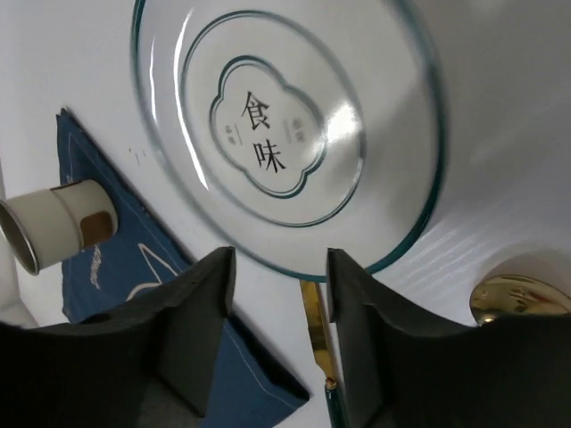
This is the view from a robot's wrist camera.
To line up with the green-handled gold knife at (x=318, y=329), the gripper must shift right.
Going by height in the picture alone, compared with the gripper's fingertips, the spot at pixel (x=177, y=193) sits higher.
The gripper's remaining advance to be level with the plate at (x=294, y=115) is 76 mm.
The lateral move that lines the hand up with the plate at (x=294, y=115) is 6 mm right.
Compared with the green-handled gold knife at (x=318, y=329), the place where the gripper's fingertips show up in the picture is higher.
